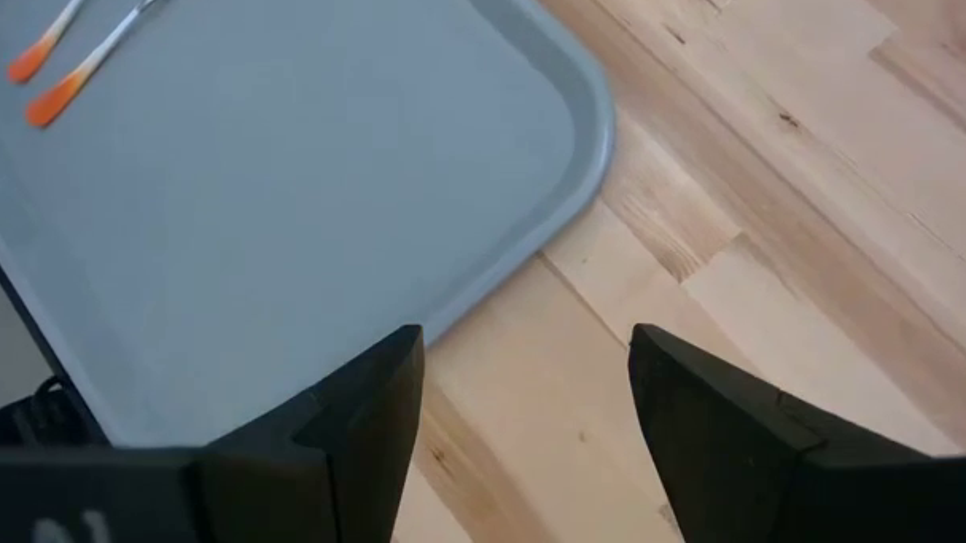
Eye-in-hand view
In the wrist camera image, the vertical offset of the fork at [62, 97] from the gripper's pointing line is 1.4 inches up.
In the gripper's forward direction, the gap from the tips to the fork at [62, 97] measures 10.7 inches.
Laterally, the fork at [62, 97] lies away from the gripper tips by 11.8 inches left.
